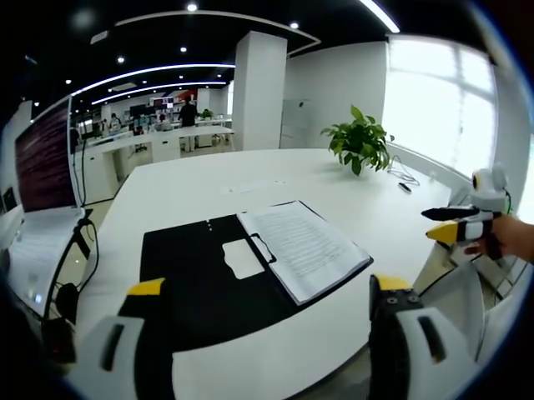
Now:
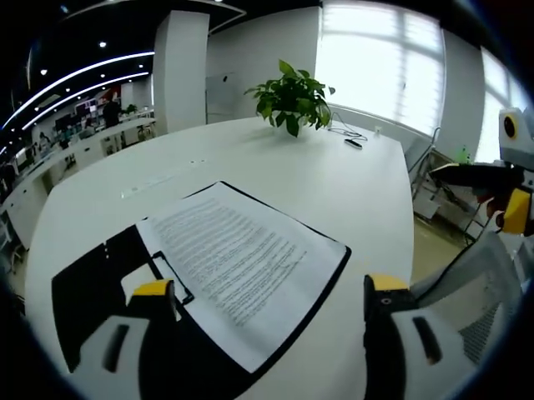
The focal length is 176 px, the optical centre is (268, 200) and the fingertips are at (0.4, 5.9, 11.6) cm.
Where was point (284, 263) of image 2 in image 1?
[331, 253]
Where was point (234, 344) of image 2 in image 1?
[294, 286]
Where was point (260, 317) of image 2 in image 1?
[313, 276]
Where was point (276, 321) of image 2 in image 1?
[321, 280]
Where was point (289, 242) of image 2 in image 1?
[337, 244]
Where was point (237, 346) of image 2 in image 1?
[296, 287]
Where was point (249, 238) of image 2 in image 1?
[314, 237]
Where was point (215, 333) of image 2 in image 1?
[285, 279]
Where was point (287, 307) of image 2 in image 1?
[328, 274]
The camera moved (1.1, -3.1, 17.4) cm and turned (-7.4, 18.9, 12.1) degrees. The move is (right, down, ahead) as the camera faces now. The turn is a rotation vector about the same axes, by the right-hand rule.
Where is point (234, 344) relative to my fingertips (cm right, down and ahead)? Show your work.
Match in image 1: (294, 286)
Lens distortion: too large to triangulate
Estimated depth ≈ 12.8 cm
Right of the camera ≈ -3.5 cm
Down from the camera ≈ 14.4 cm
From the fingertips = (right, down, depth) - fingertips = (-3.5, 14.4, 12.8) - (0.4, 5.9, 11.6) = (-3.9, 8.5, 1.2) cm
Between the fingers? no
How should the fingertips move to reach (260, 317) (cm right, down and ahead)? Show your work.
Match in image 1: (313, 276)
Lens distortion: too large to triangulate
Estimated depth ≈ 15.6 cm
Right of the camera ≈ -0.9 cm
Down from the camera ≈ 12.4 cm
From the fingertips = (right, down, depth) - fingertips = (-0.9, 12.4, 15.6) - (0.4, 5.9, 11.6) = (-1.3, 6.5, 4.0) cm
Between the fingers? no
